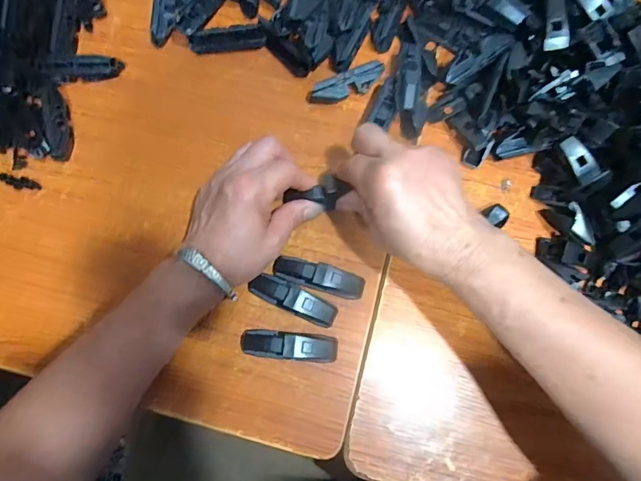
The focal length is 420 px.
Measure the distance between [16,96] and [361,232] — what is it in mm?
331

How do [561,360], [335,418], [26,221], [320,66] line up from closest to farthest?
[561,360] < [335,418] < [26,221] < [320,66]

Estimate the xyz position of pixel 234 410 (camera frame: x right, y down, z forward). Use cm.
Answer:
(-6.8, 13.5, 33.4)

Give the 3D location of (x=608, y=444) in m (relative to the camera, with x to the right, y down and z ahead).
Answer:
(0.163, 0.115, 0.238)

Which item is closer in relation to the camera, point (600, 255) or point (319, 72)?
point (600, 255)

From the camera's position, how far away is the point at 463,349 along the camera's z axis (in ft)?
1.147

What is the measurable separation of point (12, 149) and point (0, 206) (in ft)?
0.179

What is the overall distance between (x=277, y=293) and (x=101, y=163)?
21.0 cm

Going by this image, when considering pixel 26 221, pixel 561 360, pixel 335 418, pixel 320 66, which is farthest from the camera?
pixel 320 66

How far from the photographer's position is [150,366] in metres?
0.298

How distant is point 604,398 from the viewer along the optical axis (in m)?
0.241

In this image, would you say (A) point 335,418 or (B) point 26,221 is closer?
(A) point 335,418

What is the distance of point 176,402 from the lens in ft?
1.112

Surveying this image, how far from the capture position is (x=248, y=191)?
1.010 ft

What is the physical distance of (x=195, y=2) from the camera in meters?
0.400

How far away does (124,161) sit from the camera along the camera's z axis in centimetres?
38.8

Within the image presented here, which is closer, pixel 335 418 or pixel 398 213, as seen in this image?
pixel 398 213

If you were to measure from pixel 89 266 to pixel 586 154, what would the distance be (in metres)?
0.432

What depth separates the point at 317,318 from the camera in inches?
13.22

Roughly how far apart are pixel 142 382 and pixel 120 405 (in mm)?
20

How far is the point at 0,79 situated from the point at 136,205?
0.522 ft

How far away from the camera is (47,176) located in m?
0.379

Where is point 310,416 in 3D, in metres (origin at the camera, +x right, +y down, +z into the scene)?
(-0.008, 0.138, 0.330)
